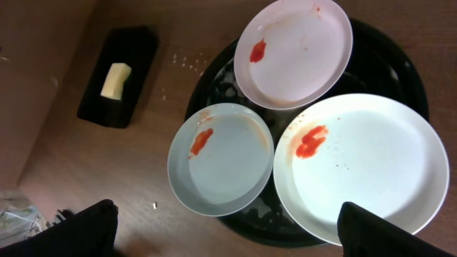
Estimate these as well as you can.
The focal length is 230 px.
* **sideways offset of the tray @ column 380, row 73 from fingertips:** Right 20.8 centimeters
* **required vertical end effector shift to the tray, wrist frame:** Up 0.8 centimeters
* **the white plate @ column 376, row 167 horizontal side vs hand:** Right
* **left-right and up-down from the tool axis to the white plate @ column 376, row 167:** Right 18.3 centimeters / down 9.0 centimeters
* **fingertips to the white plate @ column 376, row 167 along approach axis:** 16.5 centimeters
